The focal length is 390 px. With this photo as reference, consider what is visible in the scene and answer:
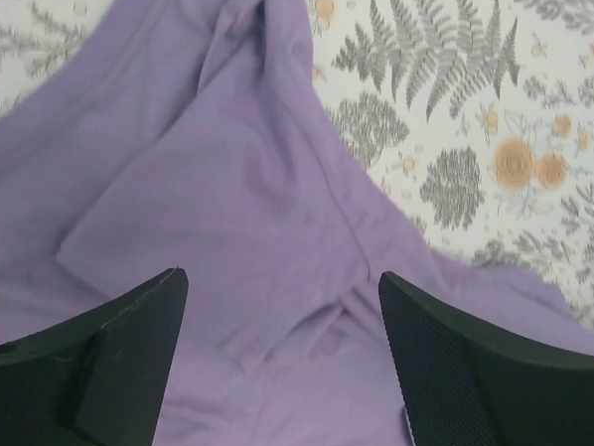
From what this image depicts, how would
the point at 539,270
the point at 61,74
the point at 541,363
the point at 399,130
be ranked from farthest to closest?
the point at 539,270 > the point at 399,130 > the point at 61,74 > the point at 541,363

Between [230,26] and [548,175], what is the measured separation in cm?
27.9

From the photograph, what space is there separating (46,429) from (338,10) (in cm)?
27.3

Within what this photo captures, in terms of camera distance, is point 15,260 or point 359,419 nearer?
point 15,260

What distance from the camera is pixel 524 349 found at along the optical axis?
0.076 metres

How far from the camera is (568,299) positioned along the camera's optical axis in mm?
353

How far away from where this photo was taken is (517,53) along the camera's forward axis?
308 millimetres

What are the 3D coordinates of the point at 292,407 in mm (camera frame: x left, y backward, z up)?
(3, -279, -134)

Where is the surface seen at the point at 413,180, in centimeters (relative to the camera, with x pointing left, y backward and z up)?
(-8.6, -29.1, 3.1)

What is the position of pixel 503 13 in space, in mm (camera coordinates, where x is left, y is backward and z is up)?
(-156, -301, 158)

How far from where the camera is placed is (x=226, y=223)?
9.88 inches

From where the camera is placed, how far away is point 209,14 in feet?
0.772

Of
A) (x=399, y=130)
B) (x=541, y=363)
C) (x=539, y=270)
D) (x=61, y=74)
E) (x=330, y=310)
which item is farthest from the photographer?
(x=539, y=270)

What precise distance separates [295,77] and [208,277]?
141 mm

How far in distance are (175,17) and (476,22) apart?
0.217 metres

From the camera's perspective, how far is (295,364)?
0.887ft

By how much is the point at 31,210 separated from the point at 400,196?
0.240 meters

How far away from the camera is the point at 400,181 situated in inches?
11.33

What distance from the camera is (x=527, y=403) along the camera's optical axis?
0.059 meters

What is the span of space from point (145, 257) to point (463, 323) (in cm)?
19.6

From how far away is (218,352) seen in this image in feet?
0.842

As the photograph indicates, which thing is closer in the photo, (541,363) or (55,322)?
(541,363)

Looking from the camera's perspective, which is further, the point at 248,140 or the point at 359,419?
the point at 359,419
